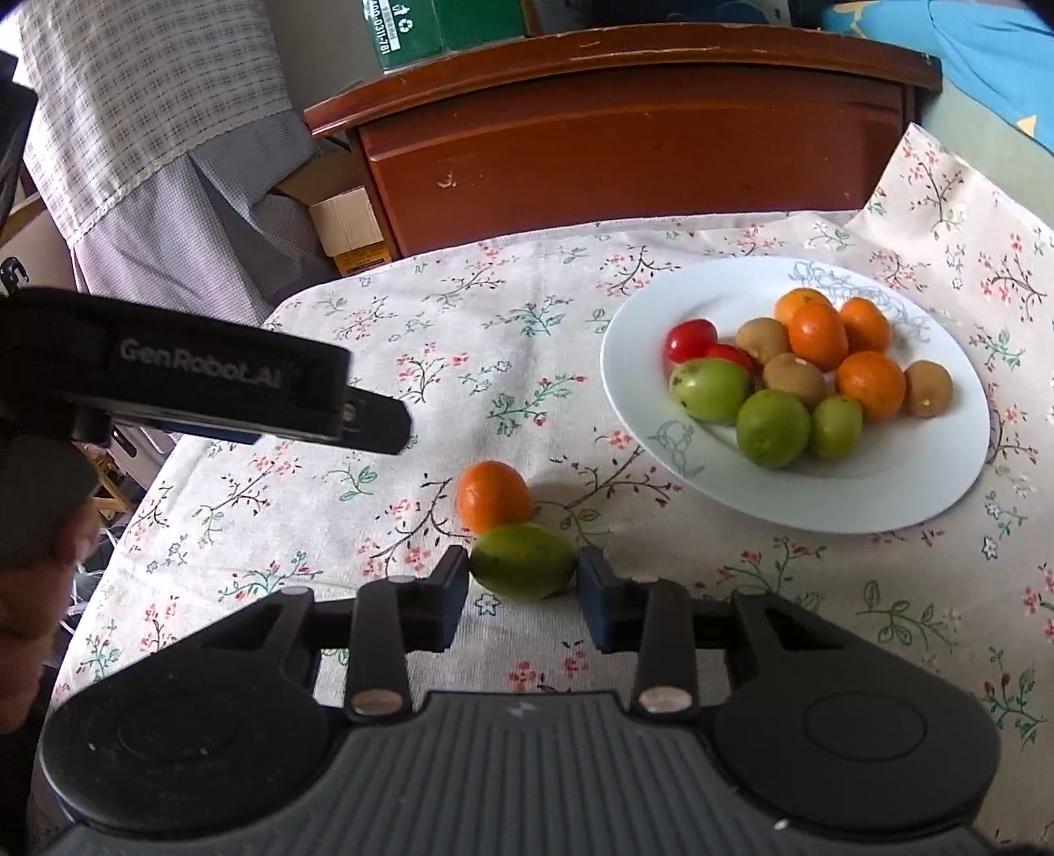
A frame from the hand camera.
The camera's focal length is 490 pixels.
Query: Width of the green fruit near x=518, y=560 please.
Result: 0.029 m.
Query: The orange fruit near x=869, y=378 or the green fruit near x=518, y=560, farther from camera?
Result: The orange fruit.
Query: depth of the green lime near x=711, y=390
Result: 0.188 m.
